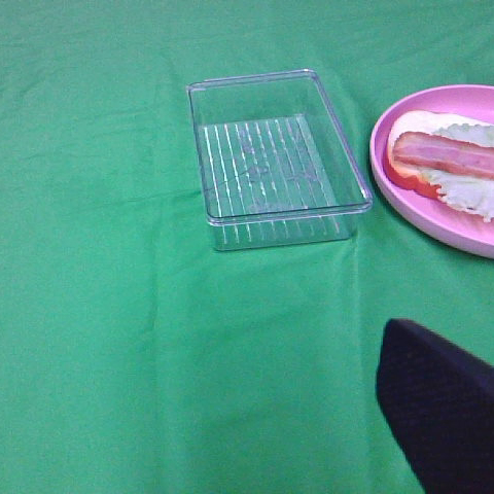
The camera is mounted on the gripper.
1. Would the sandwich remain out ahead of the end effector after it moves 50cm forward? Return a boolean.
false
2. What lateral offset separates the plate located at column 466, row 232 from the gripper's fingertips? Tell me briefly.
From here, 24.8cm to the right.
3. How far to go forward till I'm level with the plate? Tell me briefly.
Close to 29.3cm.
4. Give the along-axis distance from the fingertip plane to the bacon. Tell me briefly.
Around 34.5cm forward.
